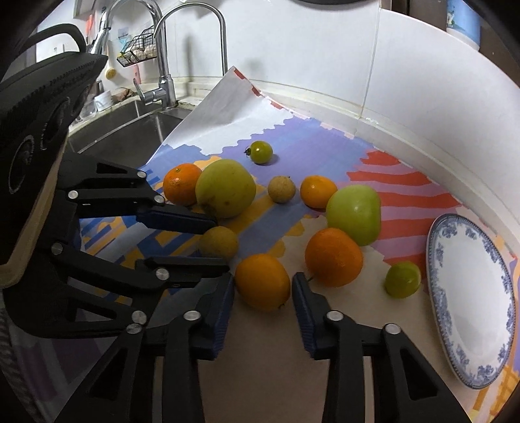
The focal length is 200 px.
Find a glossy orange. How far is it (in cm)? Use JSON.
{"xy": [317, 190], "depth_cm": 16.9}
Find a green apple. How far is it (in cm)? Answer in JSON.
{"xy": [354, 206], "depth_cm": 13.1}
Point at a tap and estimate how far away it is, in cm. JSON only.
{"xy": [165, 94], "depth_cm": 42.1}
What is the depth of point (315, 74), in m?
0.264
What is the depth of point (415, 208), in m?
0.192
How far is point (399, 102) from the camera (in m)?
0.203
